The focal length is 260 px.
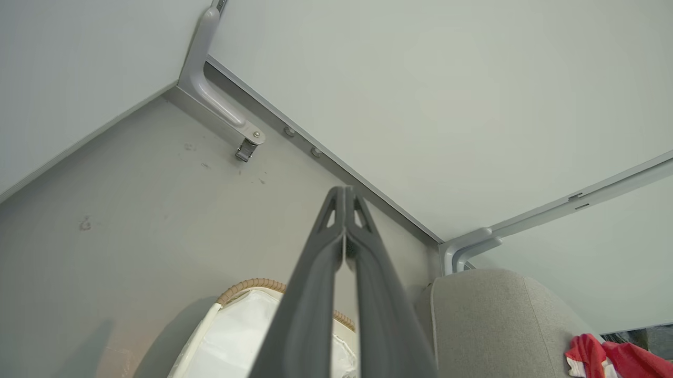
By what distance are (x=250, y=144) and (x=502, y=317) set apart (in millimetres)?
648

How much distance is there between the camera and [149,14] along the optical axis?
1.003ft

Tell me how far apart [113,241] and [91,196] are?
0.275ft

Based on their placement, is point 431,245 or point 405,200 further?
point 431,245

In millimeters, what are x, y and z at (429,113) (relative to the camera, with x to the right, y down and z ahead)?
(216, -155, 599)

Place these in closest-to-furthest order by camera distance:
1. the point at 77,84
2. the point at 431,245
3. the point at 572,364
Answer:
the point at 77,84 < the point at 572,364 < the point at 431,245

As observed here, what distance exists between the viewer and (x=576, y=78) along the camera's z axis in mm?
485

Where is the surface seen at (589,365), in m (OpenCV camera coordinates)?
(0.437, 0.326, 0.412)

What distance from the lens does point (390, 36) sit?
50.5 cm

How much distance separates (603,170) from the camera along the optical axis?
0.608m

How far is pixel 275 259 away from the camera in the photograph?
55.2cm

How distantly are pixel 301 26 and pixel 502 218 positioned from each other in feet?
2.534

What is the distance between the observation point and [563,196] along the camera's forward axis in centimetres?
68.4

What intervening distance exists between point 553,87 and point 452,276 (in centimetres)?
48.5

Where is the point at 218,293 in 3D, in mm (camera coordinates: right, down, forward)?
(-212, 204, 449)

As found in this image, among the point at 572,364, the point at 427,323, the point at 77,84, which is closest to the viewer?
the point at 77,84

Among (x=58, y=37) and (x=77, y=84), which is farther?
(x=77, y=84)

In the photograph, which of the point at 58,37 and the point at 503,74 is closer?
the point at 58,37

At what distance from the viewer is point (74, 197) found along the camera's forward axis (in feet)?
1.249

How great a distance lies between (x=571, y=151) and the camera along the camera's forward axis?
592mm

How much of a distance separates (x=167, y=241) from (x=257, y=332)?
8.66 inches

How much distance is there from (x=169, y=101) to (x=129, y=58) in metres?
0.263

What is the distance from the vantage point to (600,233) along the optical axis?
0.742 meters
